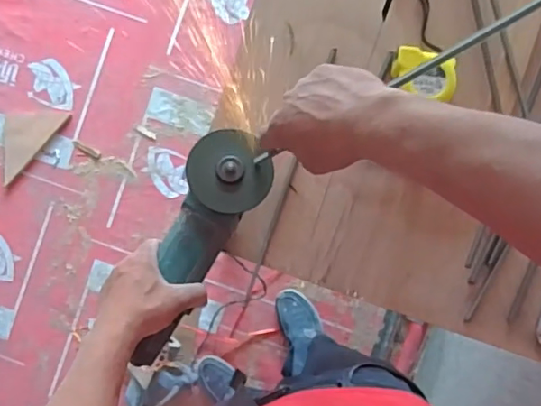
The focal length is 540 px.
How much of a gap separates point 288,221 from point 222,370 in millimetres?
886

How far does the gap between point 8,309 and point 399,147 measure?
4.582 feet

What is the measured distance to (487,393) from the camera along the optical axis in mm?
1051

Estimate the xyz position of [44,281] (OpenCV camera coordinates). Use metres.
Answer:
(-0.637, 0.227, 1.476)

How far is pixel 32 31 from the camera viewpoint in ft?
5.087

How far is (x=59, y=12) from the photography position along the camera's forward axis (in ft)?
5.103

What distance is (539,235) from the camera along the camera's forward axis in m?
0.337

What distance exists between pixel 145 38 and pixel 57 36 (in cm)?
25.2

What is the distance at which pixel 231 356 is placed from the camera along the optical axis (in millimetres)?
1461

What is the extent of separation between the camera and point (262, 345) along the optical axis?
1.476 metres

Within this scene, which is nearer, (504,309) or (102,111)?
(504,309)

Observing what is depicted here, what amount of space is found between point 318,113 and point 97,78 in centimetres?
122.2

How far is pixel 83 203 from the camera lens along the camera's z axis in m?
1.516

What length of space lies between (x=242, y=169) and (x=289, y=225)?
108 millimetres

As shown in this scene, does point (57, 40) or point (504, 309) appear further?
point (57, 40)

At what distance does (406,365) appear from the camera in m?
1.495

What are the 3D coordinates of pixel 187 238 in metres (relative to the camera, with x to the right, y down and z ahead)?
(-0.092, 0.042, 0.593)

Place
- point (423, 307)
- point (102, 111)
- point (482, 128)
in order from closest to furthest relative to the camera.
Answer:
point (482, 128), point (423, 307), point (102, 111)

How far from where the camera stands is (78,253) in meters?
1.498

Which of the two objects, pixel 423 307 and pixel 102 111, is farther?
pixel 102 111

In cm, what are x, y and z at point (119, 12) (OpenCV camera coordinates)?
(-41.4, -50.1, 154.9)

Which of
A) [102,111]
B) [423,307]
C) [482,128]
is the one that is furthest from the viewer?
[102,111]

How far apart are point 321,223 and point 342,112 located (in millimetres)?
246
